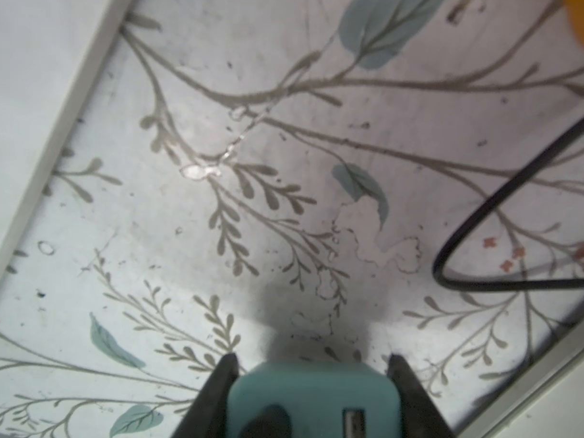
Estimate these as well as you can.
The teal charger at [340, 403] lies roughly 0.026 meters from the fingertips.
